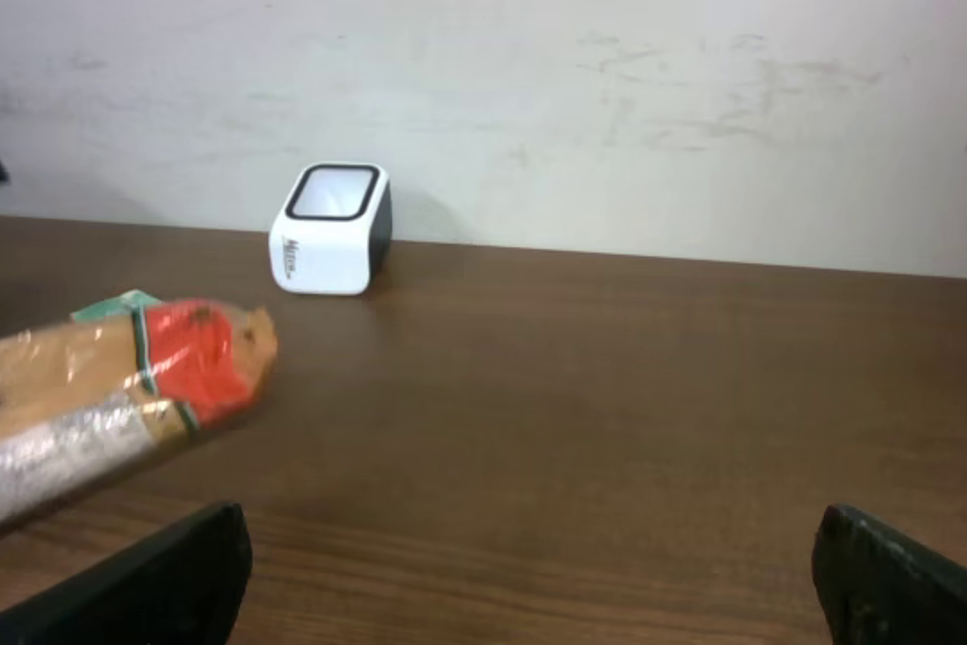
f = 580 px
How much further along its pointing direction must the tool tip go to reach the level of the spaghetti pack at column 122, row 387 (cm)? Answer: 18.4
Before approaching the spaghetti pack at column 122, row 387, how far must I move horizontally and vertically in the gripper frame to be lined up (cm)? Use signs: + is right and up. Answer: (-21.2, -8.5)
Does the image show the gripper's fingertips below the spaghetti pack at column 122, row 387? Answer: yes
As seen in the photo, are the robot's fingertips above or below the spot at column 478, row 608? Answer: above
